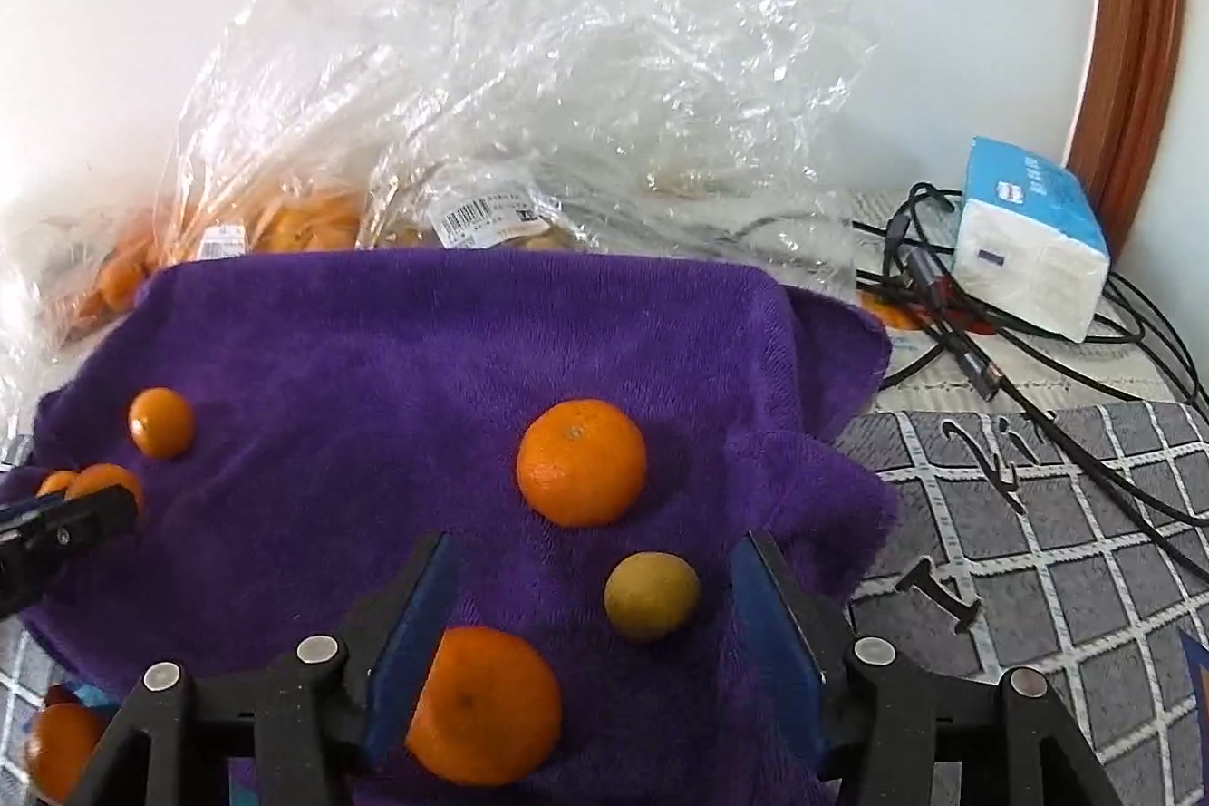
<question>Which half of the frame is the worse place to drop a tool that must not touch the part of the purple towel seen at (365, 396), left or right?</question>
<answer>Left.</answer>
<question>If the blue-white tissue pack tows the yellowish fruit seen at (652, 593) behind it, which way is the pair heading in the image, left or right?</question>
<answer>Right.</answer>
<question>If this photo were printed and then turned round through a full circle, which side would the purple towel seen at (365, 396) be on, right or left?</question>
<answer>Left.</answer>
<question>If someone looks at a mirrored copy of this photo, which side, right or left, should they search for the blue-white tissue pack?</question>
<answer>Left.</answer>
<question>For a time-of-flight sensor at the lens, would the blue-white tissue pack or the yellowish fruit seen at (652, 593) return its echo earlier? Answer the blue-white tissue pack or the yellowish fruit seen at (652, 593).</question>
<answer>The yellowish fruit.</answer>
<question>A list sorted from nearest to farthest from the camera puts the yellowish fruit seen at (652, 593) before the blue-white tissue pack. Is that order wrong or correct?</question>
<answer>Correct.</answer>
